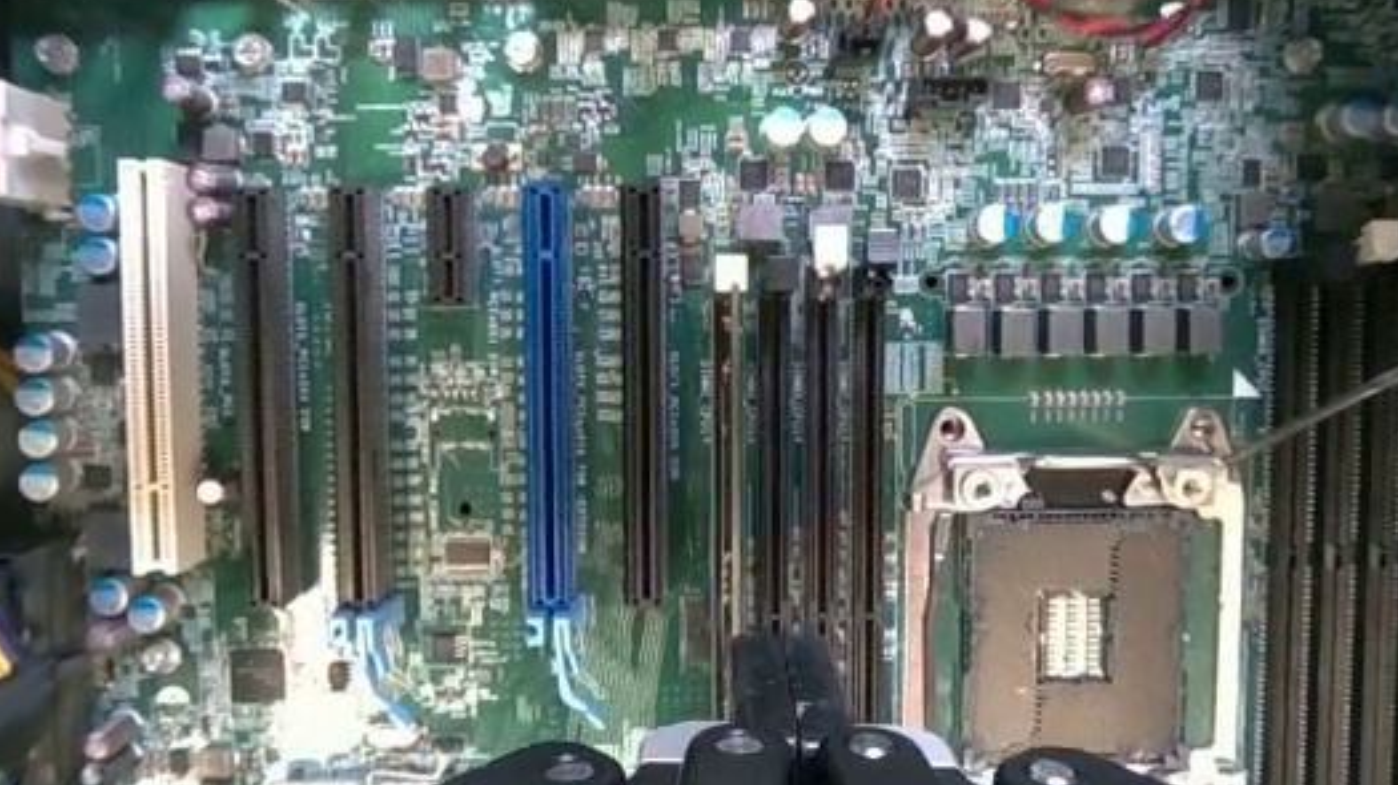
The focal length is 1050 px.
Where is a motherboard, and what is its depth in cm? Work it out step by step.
Position in the image: (536, 344)
Edge pixels: (21, 444), (1276, 334)
Apparent size = sqrt((1276 - 21)^2 + (444 - 334)^2) = 1260 px
Actual size ≈ 27.5 cm
Depth = focal length * actual size / apparent size = 1050 * 27.5 / 1260 = 22.9 cm
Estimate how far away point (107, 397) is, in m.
0.229
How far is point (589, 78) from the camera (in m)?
0.228
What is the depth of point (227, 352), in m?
0.229
